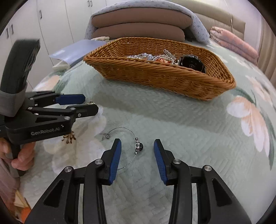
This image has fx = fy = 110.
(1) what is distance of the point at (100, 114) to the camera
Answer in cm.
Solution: 16.0 cm or so.
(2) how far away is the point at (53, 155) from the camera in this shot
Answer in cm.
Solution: Around 11.7 cm.
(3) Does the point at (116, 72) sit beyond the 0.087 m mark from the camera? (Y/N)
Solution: Y
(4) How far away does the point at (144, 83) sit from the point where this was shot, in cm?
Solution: The point at (144, 83) sits about 19.1 cm away.
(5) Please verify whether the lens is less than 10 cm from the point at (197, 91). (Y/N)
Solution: N
